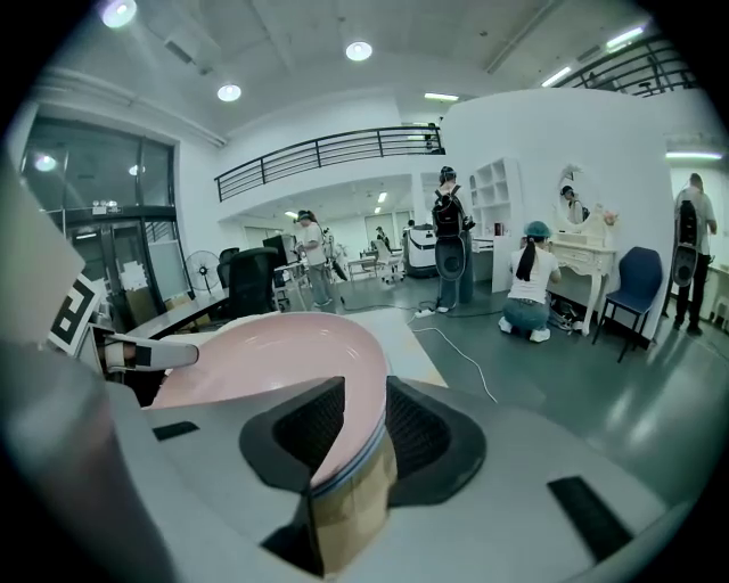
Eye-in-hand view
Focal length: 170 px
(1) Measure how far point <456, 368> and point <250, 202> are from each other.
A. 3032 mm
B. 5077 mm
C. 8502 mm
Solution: B
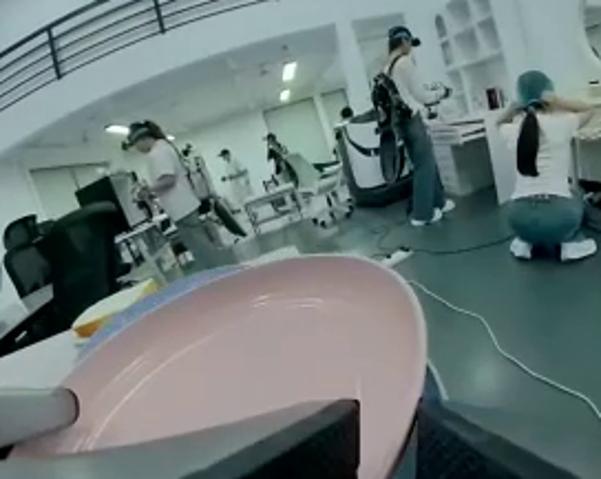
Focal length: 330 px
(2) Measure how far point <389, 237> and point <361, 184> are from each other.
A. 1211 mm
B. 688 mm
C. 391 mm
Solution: A
